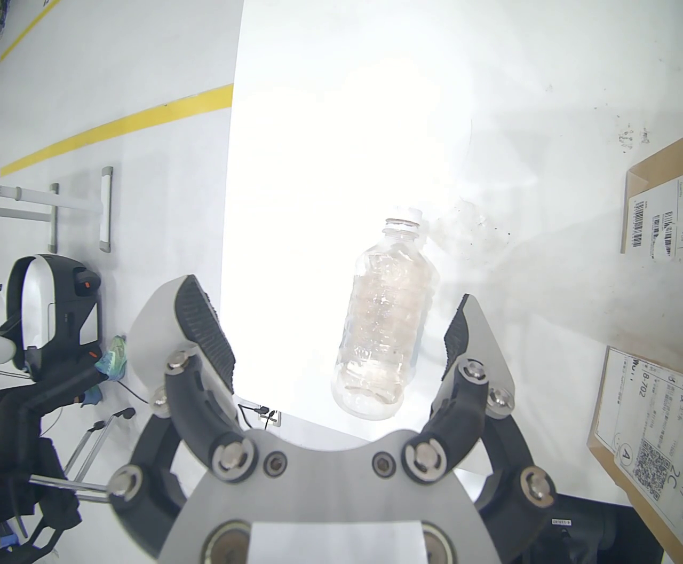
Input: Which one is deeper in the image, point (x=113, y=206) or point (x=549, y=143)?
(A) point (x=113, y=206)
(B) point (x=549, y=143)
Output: A
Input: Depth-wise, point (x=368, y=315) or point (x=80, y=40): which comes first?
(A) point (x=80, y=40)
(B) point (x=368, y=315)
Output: B
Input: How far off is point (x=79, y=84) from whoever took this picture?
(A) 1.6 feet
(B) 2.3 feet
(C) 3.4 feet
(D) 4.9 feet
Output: D
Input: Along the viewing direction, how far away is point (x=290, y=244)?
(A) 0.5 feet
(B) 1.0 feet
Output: B
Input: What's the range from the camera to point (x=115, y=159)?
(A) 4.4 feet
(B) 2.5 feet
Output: A
